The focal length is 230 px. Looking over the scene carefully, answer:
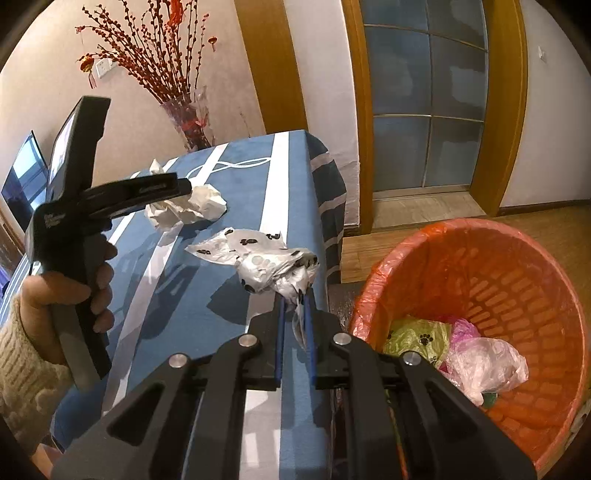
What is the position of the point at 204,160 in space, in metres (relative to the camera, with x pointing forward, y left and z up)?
(0.396, 0.175, 0.157)

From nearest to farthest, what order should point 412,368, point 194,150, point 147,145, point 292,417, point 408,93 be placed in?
1. point 412,368
2. point 292,417
3. point 194,150
4. point 147,145
5. point 408,93

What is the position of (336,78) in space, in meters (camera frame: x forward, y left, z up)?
(0.650, -0.151, 0.586)

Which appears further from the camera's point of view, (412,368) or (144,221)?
(144,221)

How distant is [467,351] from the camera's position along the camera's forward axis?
0.21 meters

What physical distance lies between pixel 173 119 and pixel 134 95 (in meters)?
0.49

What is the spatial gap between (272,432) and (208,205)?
0.22m

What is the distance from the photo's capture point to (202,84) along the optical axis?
2.121ft

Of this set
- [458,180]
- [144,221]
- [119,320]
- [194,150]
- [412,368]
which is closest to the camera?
[412,368]

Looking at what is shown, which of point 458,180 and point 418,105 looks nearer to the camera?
point 418,105

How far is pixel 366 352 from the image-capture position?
2.64 inches

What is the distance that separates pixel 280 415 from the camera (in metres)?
0.10

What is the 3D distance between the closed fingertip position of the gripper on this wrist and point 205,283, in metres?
0.10

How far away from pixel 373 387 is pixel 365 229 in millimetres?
1189

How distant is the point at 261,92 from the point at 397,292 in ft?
2.59

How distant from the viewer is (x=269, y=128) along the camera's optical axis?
78.8 centimetres

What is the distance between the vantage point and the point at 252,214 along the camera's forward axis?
243 millimetres

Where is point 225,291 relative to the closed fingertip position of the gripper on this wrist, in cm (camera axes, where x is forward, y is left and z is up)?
(4.8, 5.8, -0.4)

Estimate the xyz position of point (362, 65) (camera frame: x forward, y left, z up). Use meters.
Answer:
(0.592, -0.241, 0.618)

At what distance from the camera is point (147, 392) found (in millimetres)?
45

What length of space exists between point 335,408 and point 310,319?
0.08 meters

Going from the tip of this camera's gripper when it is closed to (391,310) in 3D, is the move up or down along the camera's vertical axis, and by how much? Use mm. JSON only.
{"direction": "down", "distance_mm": 28}

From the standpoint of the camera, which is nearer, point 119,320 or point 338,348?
point 338,348

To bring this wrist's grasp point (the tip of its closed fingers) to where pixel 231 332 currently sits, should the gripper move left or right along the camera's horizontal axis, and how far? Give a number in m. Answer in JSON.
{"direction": "left", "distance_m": 0.046}

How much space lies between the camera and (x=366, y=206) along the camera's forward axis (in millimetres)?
1067

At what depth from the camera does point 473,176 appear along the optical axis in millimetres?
1182

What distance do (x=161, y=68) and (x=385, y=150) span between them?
3.804ft
